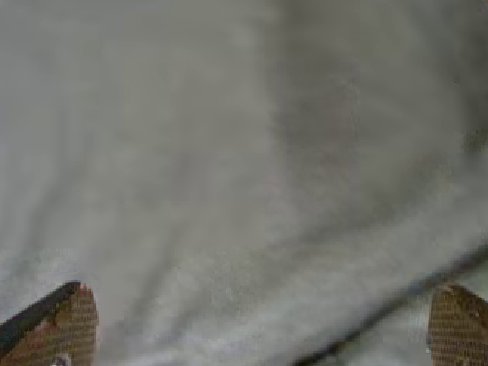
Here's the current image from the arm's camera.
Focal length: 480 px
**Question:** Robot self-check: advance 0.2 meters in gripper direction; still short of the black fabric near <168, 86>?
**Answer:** nope

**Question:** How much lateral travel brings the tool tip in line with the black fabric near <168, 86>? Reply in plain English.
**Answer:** The side-to-side move that centers the gripper on the black fabric near <168, 86> is 3.7 centimeters left.

